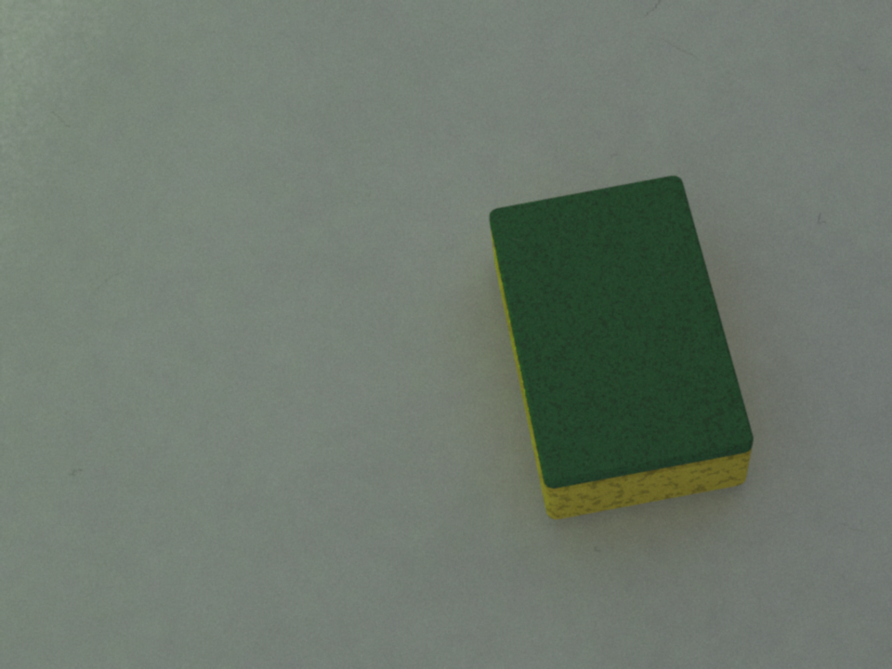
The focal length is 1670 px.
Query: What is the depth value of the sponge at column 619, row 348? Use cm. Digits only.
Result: 52.4
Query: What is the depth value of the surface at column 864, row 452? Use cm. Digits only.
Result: 53.6
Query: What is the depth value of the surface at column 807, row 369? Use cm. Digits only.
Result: 55.2
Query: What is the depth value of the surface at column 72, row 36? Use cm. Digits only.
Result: 64.3
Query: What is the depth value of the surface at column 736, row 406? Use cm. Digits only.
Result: 51.2
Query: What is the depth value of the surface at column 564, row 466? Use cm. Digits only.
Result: 50.7
